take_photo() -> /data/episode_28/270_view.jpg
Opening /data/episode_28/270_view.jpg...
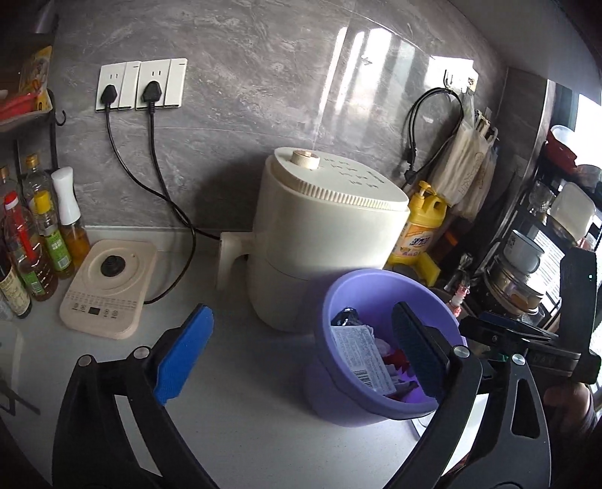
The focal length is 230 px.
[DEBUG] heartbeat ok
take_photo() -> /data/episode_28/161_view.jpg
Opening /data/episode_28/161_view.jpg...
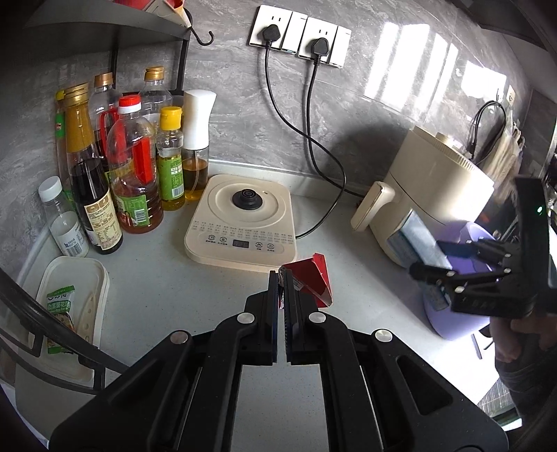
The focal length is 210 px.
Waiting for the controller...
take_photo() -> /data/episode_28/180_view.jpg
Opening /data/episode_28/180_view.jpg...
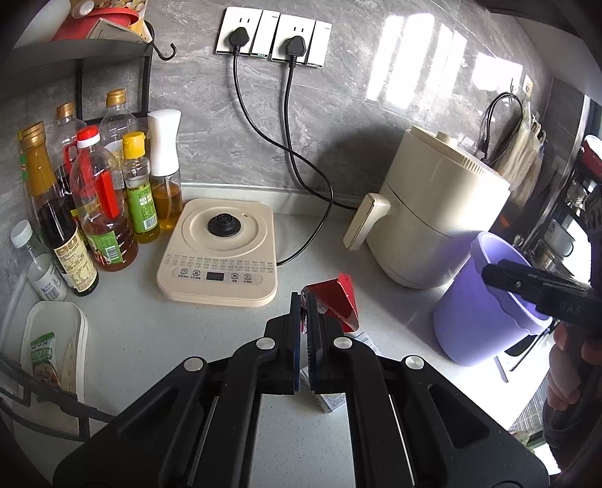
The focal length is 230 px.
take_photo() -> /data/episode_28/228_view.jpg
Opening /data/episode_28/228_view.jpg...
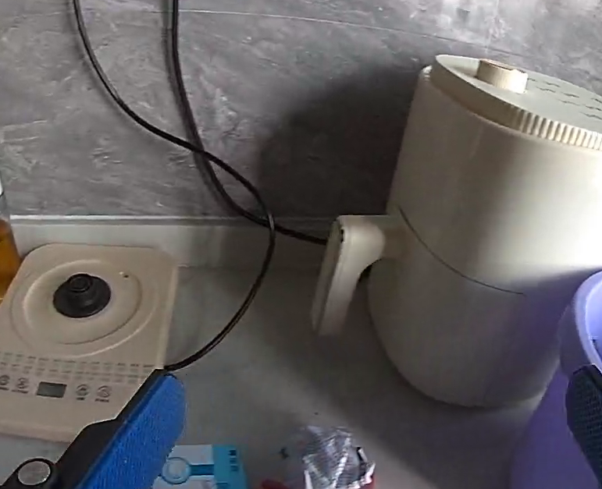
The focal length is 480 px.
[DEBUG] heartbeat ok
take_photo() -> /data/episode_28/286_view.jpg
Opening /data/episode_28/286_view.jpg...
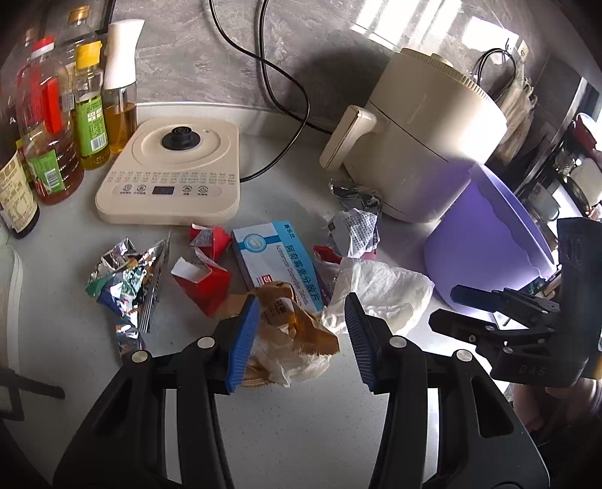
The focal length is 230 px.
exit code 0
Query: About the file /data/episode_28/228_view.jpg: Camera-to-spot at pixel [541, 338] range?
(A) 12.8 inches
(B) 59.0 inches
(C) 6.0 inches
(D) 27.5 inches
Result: A
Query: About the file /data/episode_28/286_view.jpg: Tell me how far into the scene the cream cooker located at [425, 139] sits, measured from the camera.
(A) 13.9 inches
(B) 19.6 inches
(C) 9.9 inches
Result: C
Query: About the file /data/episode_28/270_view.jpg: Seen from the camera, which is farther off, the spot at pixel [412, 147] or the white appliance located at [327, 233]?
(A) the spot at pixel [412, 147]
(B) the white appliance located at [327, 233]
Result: A
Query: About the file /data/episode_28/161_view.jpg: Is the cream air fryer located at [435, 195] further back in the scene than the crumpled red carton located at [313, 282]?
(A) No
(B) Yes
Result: B
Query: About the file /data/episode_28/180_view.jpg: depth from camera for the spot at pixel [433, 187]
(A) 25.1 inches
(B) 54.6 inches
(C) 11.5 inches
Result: C
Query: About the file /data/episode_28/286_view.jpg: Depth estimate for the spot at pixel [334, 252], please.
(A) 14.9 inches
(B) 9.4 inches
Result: B
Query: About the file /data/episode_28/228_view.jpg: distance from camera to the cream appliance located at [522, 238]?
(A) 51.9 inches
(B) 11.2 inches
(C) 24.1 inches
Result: B
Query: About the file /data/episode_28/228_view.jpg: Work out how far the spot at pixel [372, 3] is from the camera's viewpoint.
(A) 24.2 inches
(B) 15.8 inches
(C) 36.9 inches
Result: B
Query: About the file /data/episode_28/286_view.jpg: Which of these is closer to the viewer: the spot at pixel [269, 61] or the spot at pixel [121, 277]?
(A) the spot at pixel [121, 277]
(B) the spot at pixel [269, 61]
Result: A
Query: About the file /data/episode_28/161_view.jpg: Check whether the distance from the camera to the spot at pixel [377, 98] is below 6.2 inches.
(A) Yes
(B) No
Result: B
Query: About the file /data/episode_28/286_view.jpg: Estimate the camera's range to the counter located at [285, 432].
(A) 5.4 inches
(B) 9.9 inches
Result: A
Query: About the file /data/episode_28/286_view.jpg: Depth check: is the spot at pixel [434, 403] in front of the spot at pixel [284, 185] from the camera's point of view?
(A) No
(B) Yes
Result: B
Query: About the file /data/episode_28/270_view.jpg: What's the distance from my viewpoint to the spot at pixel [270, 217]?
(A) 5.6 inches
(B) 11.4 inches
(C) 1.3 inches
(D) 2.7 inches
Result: B
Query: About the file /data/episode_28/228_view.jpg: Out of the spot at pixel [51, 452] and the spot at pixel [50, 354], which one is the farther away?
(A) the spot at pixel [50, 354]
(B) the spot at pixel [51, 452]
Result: A
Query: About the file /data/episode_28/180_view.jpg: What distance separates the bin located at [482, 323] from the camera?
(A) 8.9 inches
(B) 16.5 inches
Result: A
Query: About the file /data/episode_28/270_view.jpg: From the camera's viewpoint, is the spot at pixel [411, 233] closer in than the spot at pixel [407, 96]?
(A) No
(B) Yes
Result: A
